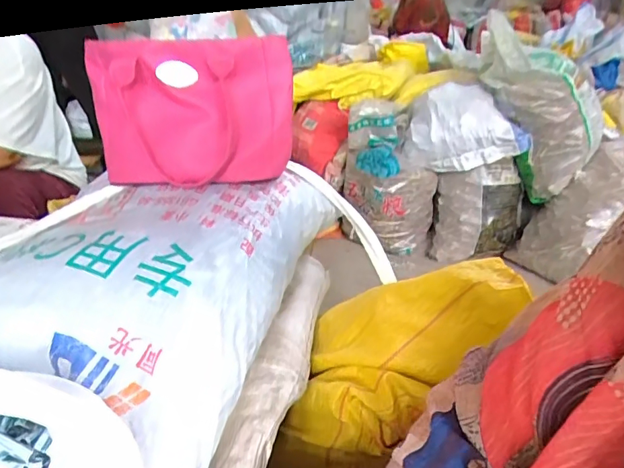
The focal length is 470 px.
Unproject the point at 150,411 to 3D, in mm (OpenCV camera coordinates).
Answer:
(-138, 152, 403)

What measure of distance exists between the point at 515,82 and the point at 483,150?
1.083ft

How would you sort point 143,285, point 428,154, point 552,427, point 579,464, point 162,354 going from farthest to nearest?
1. point 428,154
2. point 143,285
3. point 162,354
4. point 552,427
5. point 579,464

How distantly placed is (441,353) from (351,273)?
112.3 centimetres

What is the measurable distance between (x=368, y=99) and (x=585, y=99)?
0.883 metres

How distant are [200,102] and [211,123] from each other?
0.098 ft

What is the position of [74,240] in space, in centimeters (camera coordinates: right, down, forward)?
(-27.5, 0.7, 55.0)

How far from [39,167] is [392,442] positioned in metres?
1.037

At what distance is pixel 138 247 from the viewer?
522 millimetres

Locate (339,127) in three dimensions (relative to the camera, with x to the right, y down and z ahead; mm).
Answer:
(99, -378, 1680)

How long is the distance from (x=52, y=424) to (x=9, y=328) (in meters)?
0.137

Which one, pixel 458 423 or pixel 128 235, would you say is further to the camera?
pixel 128 235

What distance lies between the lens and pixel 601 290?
0.228 metres

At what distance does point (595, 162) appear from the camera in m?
1.760

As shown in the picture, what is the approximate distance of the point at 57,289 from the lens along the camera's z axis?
18.66 inches

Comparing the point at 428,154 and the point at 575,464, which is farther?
the point at 428,154

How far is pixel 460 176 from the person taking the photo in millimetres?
1706

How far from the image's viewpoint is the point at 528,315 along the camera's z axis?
1.010 ft

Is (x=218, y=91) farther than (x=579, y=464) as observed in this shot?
Yes

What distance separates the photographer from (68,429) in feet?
1.212

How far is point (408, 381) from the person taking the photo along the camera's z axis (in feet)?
1.759

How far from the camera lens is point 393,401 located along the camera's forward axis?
0.538 meters

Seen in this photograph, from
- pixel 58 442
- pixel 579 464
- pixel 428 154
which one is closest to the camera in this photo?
pixel 579 464
